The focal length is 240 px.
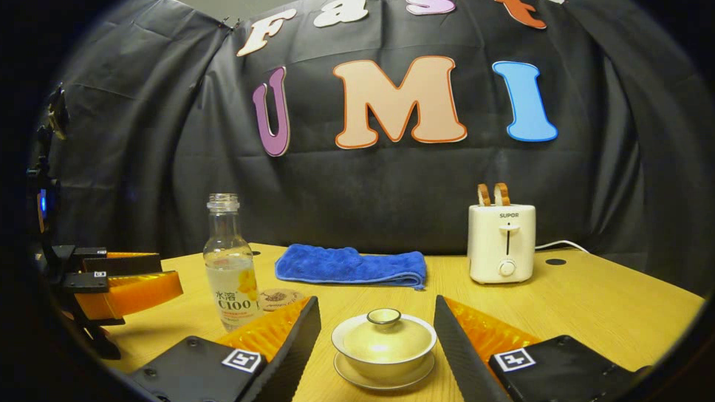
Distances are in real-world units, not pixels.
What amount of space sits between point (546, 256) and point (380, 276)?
48.7 centimetres

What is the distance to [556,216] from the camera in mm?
513

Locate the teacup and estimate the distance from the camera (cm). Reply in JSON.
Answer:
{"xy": [383, 343], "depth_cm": 14.7}

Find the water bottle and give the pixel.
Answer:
(230, 267)

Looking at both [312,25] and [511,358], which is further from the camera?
[312,25]

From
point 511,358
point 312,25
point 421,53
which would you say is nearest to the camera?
point 511,358

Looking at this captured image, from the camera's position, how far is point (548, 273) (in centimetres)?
37.8

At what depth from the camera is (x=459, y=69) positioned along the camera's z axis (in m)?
0.575

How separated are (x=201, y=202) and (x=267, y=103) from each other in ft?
1.708

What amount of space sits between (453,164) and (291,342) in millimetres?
634

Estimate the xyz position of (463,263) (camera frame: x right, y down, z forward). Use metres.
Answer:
(0.281, 0.192, 0.570)

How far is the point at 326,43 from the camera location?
26.39 inches

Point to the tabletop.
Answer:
[609,303]

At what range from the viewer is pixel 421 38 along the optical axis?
0.603 m

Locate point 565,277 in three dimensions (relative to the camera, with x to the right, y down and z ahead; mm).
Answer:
(429, 188, 330)

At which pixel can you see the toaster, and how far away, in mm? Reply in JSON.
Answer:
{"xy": [501, 242], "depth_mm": 378}

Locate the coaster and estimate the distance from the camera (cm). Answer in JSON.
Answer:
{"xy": [280, 298], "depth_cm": 36.1}

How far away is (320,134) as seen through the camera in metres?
0.697

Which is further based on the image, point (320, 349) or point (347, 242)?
point (347, 242)

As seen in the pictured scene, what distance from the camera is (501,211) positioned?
378 mm

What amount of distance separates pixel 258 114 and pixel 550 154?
37.87 inches

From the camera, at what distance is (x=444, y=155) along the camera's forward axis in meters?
0.621

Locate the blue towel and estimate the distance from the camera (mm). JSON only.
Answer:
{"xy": [350, 265], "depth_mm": 506}
